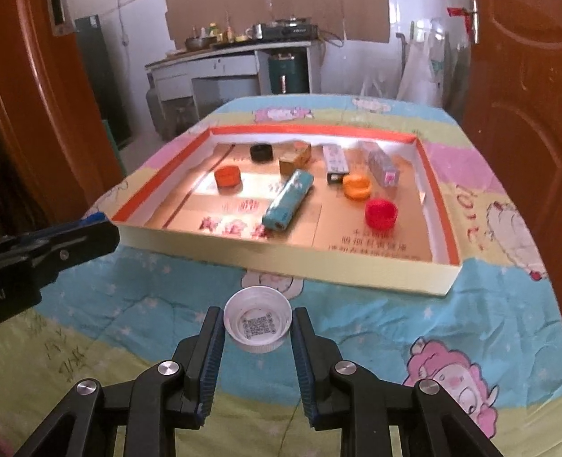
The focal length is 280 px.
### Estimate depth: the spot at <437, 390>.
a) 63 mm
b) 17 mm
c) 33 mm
a) 63 mm

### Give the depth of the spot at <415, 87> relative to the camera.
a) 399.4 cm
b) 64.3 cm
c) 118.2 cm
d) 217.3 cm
c) 118.2 cm

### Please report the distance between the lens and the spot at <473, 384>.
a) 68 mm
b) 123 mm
b) 123 mm

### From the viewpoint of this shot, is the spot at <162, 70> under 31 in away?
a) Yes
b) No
b) No

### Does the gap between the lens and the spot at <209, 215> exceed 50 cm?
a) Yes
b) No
b) No

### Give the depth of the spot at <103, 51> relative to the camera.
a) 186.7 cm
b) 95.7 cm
a) 186.7 cm

